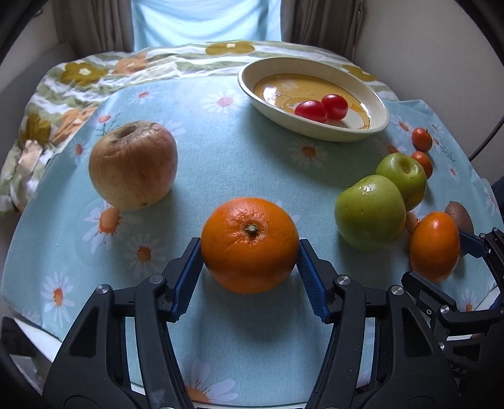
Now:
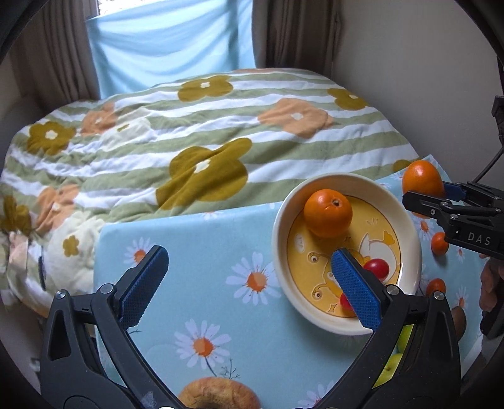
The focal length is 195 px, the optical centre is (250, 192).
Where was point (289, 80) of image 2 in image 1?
[307, 51]
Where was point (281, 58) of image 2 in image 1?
[306, 37]
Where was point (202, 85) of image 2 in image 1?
[227, 45]
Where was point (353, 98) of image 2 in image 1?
[366, 74]
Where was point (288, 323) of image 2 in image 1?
[241, 128]
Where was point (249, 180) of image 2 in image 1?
hidden
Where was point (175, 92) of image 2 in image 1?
[204, 48]
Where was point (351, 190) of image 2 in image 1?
[321, 74]
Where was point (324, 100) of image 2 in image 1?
hidden
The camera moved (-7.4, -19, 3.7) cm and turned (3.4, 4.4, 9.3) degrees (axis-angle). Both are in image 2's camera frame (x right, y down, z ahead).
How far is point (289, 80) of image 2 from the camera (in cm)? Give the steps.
Same point in image 1: (307, 51)
Lens distortion: too large to triangulate
Estimated depth ≈ 87.9 cm
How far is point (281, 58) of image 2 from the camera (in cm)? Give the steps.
Same point in image 1: (306, 37)
Lens distortion: too large to triangulate
Estimated depth ≈ 107.2 cm
